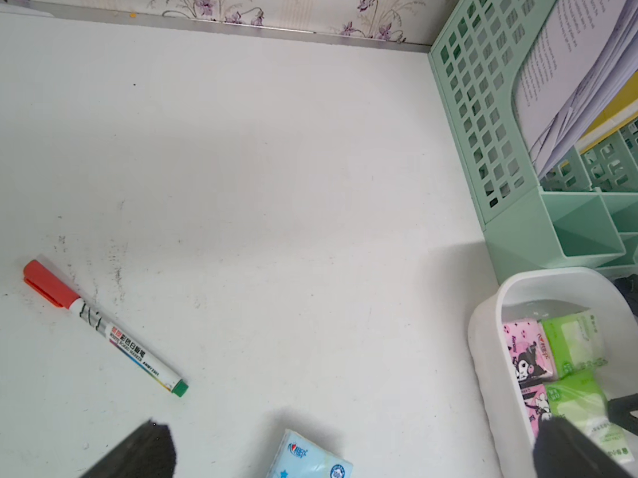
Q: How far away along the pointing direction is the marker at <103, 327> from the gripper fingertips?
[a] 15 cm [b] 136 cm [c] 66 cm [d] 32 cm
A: a
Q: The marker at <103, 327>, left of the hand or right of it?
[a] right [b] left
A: b
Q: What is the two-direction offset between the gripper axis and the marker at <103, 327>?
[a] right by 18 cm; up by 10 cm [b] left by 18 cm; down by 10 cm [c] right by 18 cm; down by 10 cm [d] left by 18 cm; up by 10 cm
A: b
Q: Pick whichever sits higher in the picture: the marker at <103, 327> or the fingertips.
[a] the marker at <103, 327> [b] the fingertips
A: a
